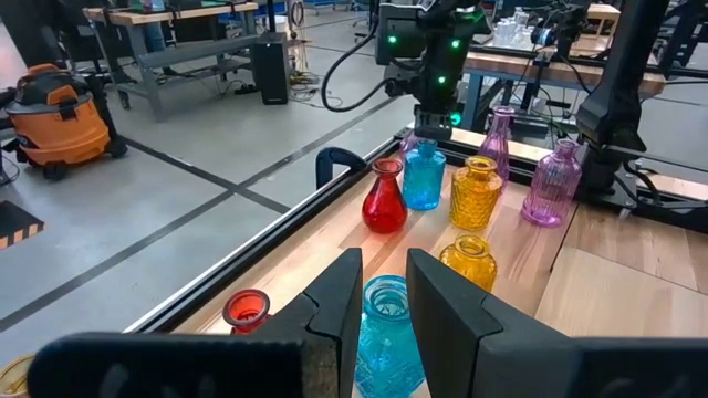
The range from the camera to the cyan vase at pixel [386, 331] is 26.7 centimetres.
The up/down offset of the cyan vase at pixel [386, 331] from the tool axis, in the gripper's frame, is 12.7 centimetres down.
